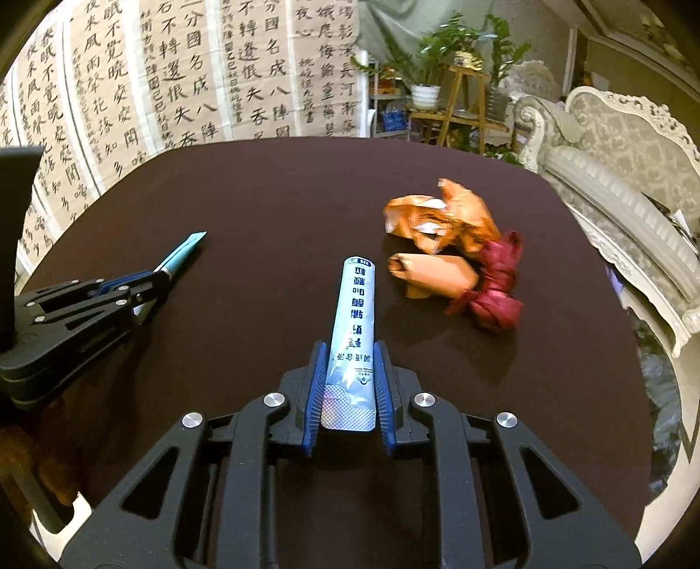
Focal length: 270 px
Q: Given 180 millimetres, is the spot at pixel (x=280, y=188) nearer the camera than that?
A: no
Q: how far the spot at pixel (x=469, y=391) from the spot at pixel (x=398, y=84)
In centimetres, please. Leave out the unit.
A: 163.6
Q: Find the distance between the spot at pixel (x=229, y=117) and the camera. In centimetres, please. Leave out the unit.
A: 84.7
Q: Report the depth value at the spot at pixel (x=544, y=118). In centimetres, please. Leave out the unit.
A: 105.8
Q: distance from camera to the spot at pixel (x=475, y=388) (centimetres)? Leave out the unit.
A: 12.8
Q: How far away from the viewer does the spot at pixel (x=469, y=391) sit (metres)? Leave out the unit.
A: 0.128
